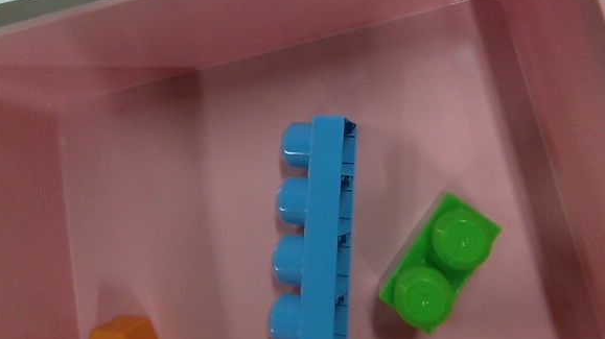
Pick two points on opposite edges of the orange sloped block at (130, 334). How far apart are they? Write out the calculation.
Physical size ≈ 3.6 cm
Edges: (90, 334), (155, 334)
Size in pixels = 155 - 90 = 65 px
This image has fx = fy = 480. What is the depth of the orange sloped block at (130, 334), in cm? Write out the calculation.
Distance = focal length × physical size / size in pixels = 480 × 3.6 / 65 = 26.6 cm
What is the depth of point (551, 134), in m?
0.271
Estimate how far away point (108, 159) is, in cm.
31.7
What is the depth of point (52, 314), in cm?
28.6
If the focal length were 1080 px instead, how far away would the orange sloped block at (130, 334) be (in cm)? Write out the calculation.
Distance = focal length × physical size / size in pixels = 1080 × 3.6 / 65 = 59.8 cm
